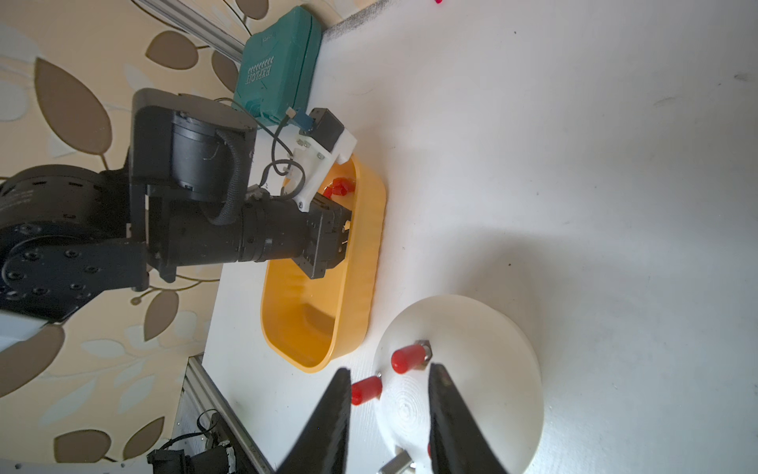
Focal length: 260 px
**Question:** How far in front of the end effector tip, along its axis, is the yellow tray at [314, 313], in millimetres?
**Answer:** Counting only the direction the gripper points, the yellow tray at [314, 313] is ahead of the jaw tips by 244 mm.

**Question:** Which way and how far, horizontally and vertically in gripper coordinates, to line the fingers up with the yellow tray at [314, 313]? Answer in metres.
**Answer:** To center the yellow tray at [314, 313] on the tool axis, the gripper moves 0.110 m left and 0.194 m down.

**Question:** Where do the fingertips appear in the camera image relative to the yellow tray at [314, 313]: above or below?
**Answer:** In the camera image, the fingertips are below the yellow tray at [314, 313].

